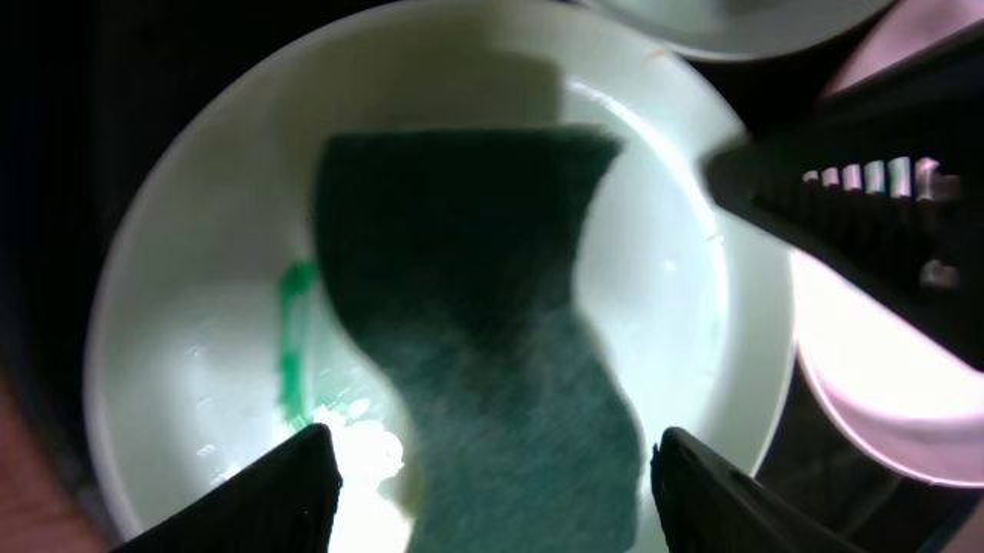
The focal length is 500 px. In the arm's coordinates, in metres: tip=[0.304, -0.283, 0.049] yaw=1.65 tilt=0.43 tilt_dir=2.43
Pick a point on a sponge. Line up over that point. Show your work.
Sponge: pixel (478, 307)
Where the gripper would land: (461, 407)
Offset right in the picture ≈ 0.004 m
Offset up in the picture ≈ 0.024 m
Picture right, in the arm's axes = (cos(yaw), sin(yaw)) = (cos(1.65), sin(1.65)) = (-0.079, 0.997)
Picture up, in the arm's axes = (-sin(yaw), cos(yaw)) = (-0.997, -0.079)
Move = offset right × picture right + offset up × picture up = 0.004 × (-0.079, 0.997) + 0.024 × (-0.997, -0.079) = (-0.024, 0.002) m
New position = tip + move = (0.304, -0.283) + (-0.024, 0.002) = (0.280, -0.281) m
Distance to move = √((-0.024)² + 0.002²) = 0.024 m
Lined up already (within 0.02 m)? 0.024 ≥ 0.02, so no
